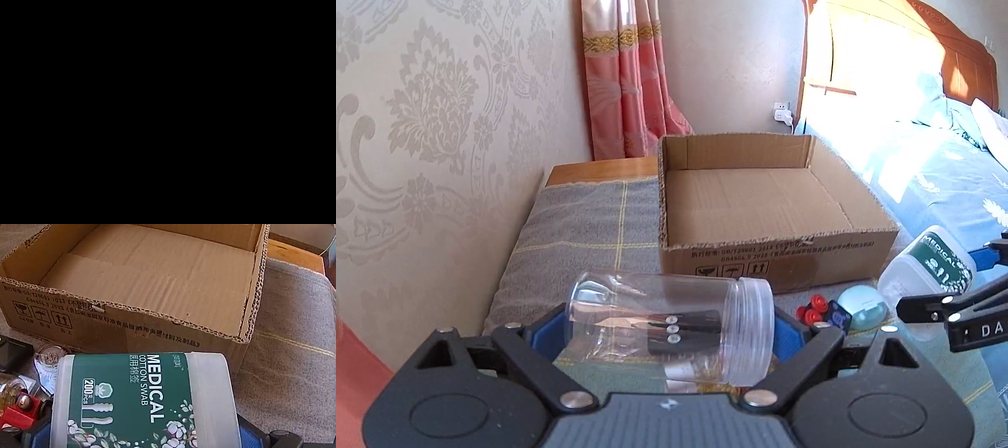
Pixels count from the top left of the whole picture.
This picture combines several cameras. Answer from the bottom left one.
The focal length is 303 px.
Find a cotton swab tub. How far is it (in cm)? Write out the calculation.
Position in the image: (143, 416)
Edges: (52, 421), (236, 416)
Size in the image = √((236 − 52)² + (421 − 416)²) = 184 px
Physical size ≈ 7.2 cm
Distance from the camera = focal length × physical size ÷ size in the image = 303 × 7.2 ÷ 184 = 11.9 cm
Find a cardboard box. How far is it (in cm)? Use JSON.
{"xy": [141, 294], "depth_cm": 33.5}
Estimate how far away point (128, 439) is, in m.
0.109
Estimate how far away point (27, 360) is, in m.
0.299
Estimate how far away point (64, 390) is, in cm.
11.9
